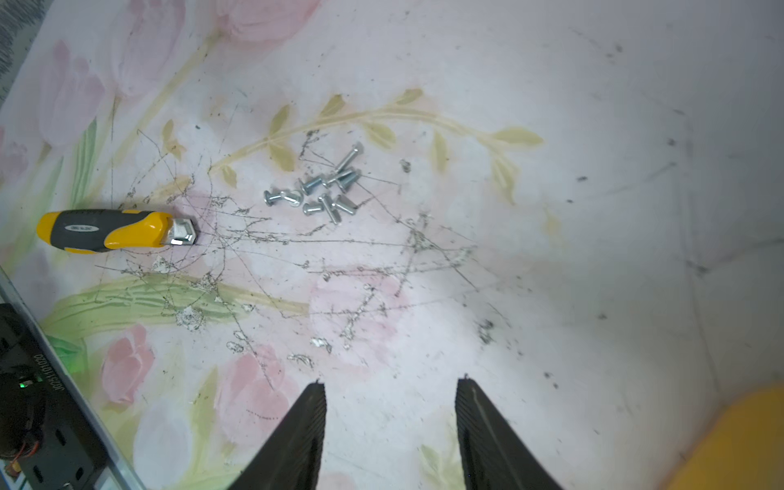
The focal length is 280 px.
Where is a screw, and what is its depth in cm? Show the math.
Position in the image: (325, 198)
Edges: (322, 194), (338, 223)
Apparent span = √((338 − 322)² + (223 − 194)²) = 33 px
True span ≈ 2.2 cm
Distance from the camera = focal length × true span / apparent span = 280 × 2.2 / 33 = 18.7 cm
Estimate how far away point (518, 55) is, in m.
0.173
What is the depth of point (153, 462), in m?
0.225
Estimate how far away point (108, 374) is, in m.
0.243
